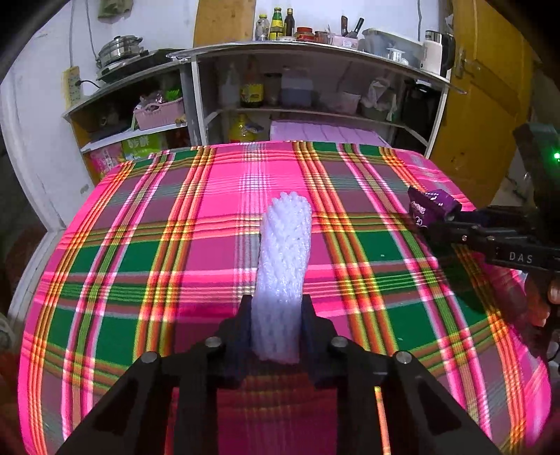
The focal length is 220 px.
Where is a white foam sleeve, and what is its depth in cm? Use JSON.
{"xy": [286, 220], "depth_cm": 13.9}
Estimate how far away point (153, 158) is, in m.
0.281
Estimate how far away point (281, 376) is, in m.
0.106
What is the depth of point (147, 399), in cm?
4.4
